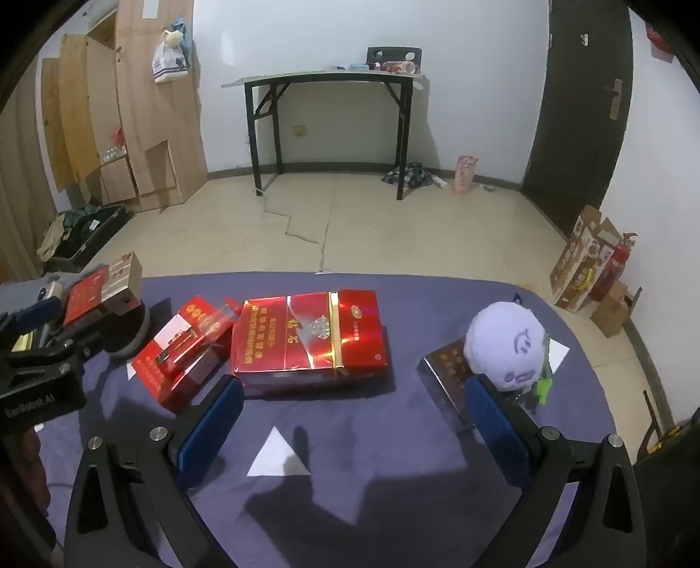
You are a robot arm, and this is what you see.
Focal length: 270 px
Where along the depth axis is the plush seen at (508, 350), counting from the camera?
5.6 inches

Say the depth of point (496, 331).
5.9 inches

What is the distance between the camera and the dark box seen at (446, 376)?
6.8 inches

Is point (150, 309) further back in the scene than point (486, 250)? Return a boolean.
false

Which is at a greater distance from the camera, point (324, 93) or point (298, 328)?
point (324, 93)

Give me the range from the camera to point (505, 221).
59.1 inches

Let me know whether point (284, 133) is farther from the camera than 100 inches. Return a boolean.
false

